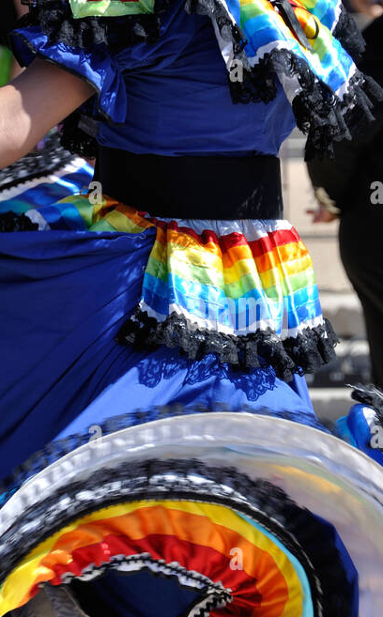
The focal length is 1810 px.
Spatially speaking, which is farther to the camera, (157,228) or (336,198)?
(336,198)

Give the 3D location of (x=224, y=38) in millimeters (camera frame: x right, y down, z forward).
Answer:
(49, -396, 2666)

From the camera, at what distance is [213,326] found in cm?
267

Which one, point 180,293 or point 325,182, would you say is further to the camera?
point 325,182

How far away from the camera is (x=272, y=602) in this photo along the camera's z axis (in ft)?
8.86

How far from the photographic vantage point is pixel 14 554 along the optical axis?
2.46 meters

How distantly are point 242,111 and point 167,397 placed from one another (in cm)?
46

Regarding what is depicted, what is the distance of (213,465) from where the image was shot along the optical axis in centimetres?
258

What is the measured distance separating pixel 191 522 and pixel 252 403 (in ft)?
0.65

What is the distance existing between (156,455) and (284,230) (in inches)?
19.1

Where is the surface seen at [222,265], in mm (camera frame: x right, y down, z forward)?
(48, -65, 2733)

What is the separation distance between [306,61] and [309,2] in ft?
0.75

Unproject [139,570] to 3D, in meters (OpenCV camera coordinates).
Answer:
(-0.08, 0.39, 2.67)

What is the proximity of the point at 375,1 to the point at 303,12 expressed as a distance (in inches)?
246

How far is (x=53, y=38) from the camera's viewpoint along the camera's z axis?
2.61 m

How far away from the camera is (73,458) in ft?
8.21

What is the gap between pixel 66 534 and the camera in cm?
255

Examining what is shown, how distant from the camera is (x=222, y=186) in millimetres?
2750

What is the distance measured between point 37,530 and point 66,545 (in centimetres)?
11

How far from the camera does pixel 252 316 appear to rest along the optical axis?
2728 mm
